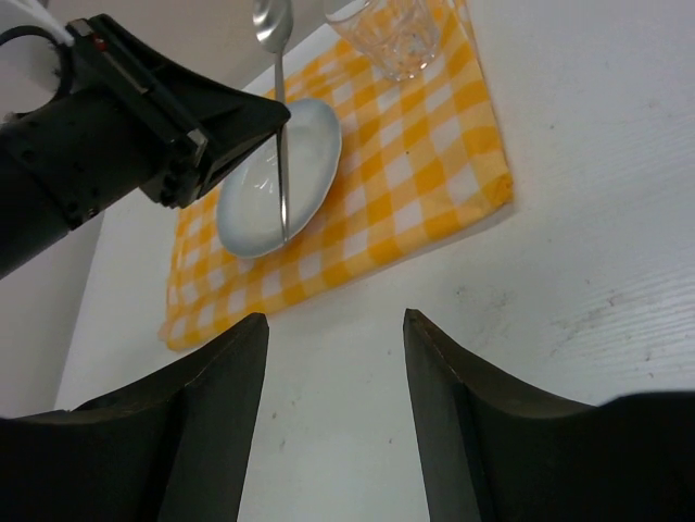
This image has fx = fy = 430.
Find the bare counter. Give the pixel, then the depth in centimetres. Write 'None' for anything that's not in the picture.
565,272, 26.9 centimetres

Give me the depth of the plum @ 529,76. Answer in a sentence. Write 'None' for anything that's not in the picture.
None

